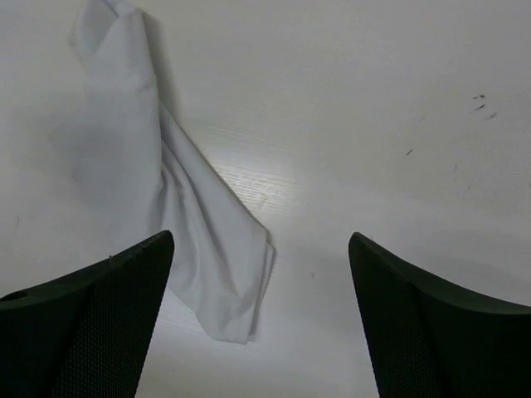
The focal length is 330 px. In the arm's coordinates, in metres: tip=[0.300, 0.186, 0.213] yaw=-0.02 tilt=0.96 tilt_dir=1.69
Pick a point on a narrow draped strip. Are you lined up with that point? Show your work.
Narrow draped strip: pixel (179, 207)
Spot straight below the gripper: (304, 229)
Offset right in the picture ~ -0.136 m
Offset up in the picture ~ 0.022 m
Picture right, in the arm's axes = (cos(yaw), sin(yaw)) = (cos(-0.02), sin(-0.02)) = (1.000, -0.020)
Picture up, in the arm's axes = (-sin(yaw), cos(yaw)) = (0.020, 1.000)
Move = offset right * picture right + offset up * picture up = -0.136 * (1.000, -0.020) + 0.022 * (0.020, 1.000) = (-0.136, 0.025) m
Goal = tip + move = (0.300, 0.186) + (-0.136, 0.025) = (0.164, 0.211) m
Distance to move = sqrt((-0.136)**2 + 0.025**2) = 0.138 m
Lined up (within 0.02 m)? 0.138 >= 0.02, so no
